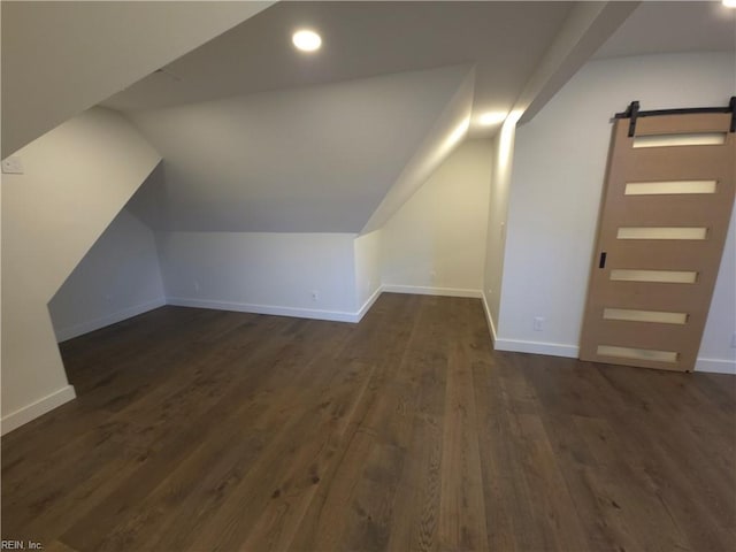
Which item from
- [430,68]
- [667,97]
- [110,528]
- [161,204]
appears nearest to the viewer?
[110,528]

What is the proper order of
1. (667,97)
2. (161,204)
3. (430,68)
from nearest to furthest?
(430,68) < (667,97) < (161,204)

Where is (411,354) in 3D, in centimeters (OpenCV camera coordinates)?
(42, 76, 285)

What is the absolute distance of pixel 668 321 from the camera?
247cm

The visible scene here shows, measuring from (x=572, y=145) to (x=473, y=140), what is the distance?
1.95 metres

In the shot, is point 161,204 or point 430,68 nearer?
point 430,68

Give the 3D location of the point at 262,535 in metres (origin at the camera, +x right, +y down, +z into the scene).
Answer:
(-0.46, 1.14, 1.30)

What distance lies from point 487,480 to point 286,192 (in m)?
2.77

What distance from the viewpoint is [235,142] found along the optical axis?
2.49 metres

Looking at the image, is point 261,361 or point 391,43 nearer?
point 391,43

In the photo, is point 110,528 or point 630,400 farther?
point 630,400

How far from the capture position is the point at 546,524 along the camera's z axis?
52.4 inches

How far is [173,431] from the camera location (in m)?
1.91

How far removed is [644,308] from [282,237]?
366 cm

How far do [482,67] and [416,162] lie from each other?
915 millimetres

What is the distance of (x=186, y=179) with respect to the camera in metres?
3.06

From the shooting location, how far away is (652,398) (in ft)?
7.14

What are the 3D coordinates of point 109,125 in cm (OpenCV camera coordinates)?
(-210, -122, 241)

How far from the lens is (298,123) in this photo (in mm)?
2219

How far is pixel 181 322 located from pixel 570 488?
4.08m

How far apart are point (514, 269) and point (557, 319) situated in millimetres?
595

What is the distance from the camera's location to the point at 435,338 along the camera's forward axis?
3.20 metres

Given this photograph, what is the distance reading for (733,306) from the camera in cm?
233
